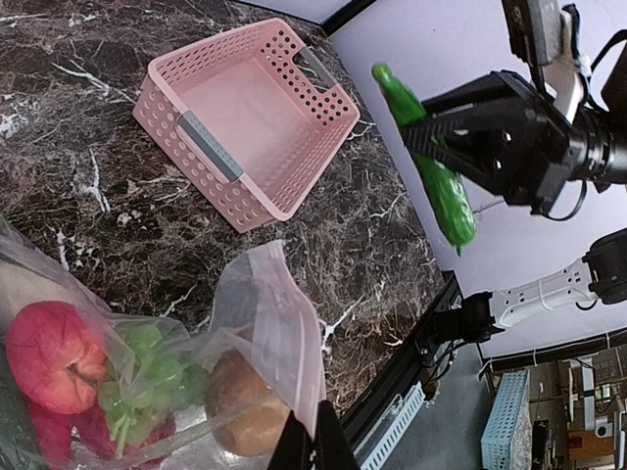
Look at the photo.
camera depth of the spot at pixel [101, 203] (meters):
0.280
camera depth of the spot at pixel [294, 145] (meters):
0.503
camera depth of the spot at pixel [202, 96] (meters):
0.403
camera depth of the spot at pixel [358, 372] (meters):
0.451
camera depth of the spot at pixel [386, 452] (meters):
0.435
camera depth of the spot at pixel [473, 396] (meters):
0.704
